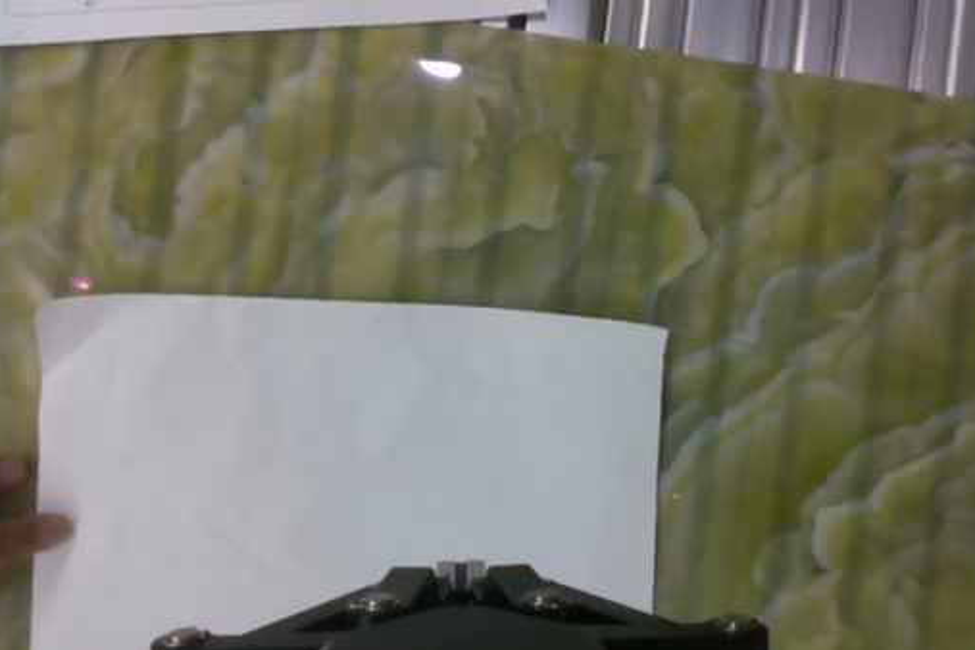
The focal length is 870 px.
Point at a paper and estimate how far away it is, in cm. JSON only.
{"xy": [300, 443], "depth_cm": 41.9}
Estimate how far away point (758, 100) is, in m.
0.43
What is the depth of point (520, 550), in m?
0.43
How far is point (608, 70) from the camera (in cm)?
43.1
